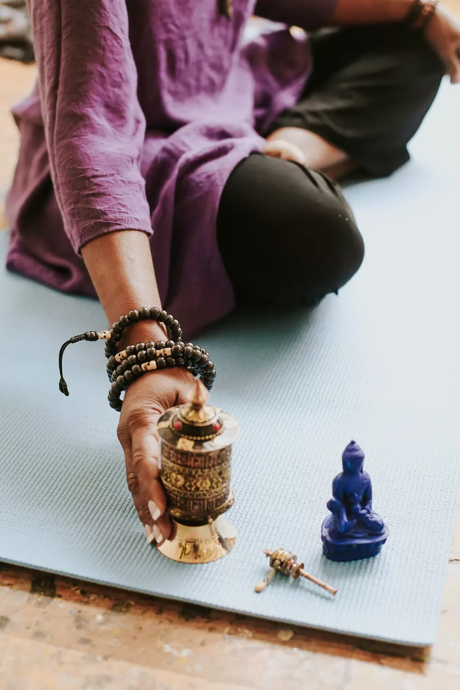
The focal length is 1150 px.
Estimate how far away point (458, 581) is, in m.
0.77
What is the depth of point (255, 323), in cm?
104.7
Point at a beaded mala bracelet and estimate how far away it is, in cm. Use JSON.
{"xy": [143, 354], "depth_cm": 80.3}
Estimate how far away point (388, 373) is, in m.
0.98
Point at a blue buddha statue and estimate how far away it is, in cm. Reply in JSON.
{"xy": [352, 513], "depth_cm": 75.7}
